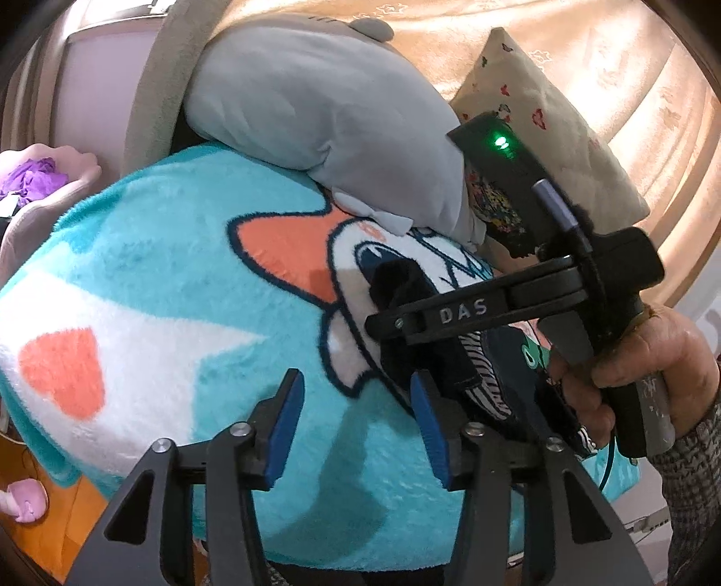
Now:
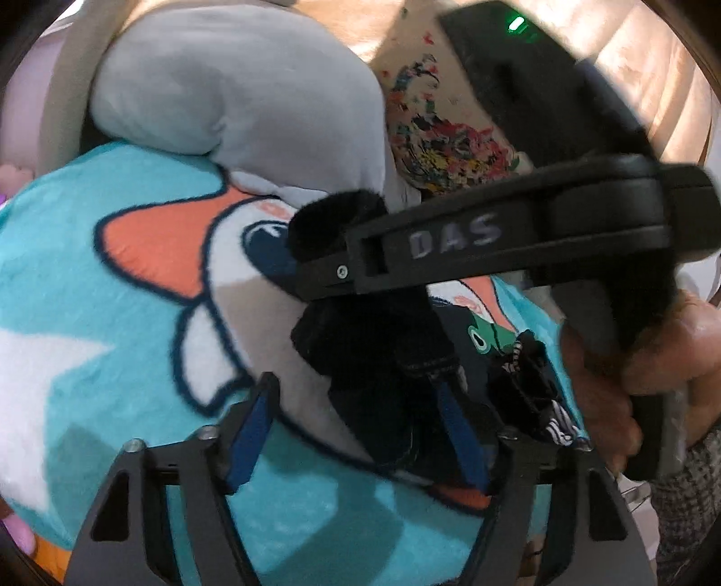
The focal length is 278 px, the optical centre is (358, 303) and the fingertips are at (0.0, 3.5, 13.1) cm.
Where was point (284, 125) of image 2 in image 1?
[386, 158]
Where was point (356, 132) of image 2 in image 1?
[444, 171]
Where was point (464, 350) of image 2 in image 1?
[513, 366]
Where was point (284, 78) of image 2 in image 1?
[393, 120]
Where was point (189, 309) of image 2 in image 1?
[330, 313]
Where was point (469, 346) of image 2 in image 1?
[521, 363]
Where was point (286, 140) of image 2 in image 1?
[386, 171]
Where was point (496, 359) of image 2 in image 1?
[542, 373]
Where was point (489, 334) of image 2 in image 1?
[536, 352]
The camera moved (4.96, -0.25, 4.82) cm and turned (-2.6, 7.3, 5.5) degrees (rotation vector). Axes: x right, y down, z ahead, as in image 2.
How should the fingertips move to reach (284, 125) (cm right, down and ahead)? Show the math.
Match in image 1: (386, 158)
Lens distortion: too large to triangulate
Estimated depth ≈ 21.1 cm
Right of the camera ≈ -6.8 cm
Down from the camera ≈ -16.3 cm
Offset = (right, down, depth) - fingertips = (-6.8, -16.3, 21.1) - (0.0, 3.5, 13.1) = (-6.8, -19.8, 8.0) cm
Is that point where the fingertips would close? no
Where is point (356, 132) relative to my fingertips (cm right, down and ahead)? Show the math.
Match in image 1: (444, 171)
Lens distortion: too large to triangulate
Estimated depth ≈ 24.5 cm
Right of the camera ≈ -0.2 cm
Down from the camera ≈ -17.4 cm
Offset = (right, down, depth) - fingertips = (-0.2, -17.4, 24.5) - (0.0, 3.5, 13.1) = (-0.2, -20.9, 11.4) cm
Is that point where the fingertips would close? no
